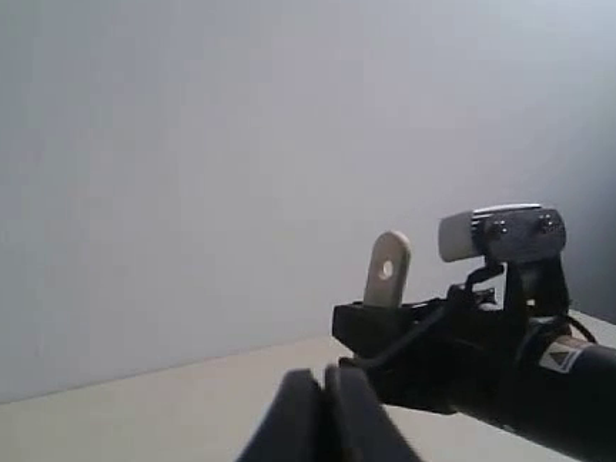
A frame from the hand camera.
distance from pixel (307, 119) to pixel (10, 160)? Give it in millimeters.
304 millimeters
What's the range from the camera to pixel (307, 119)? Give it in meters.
0.766 meters
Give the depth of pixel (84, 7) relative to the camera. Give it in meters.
0.608 meters
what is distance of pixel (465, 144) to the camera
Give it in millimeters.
917 millimeters
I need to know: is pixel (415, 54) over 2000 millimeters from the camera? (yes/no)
No
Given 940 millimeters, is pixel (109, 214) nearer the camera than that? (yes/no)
Yes
